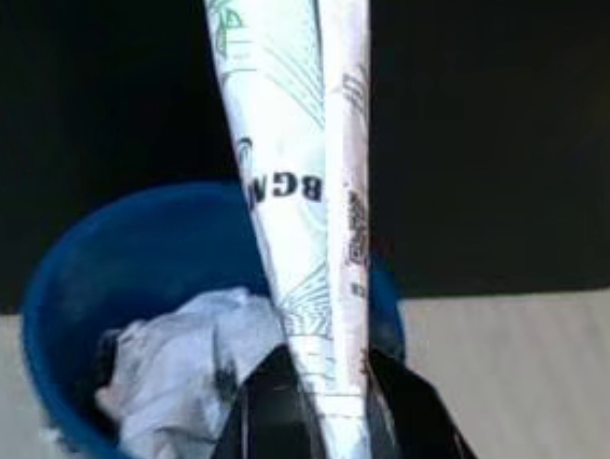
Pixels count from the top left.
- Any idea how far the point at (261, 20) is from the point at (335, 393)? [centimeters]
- about 4.7 cm
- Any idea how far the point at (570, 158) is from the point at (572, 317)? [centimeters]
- about 26.8 cm
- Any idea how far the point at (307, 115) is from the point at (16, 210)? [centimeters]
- about 82.3 cm
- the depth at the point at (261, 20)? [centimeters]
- about 10.8 cm
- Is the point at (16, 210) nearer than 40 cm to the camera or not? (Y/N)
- N
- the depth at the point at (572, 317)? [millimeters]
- about 1147 mm
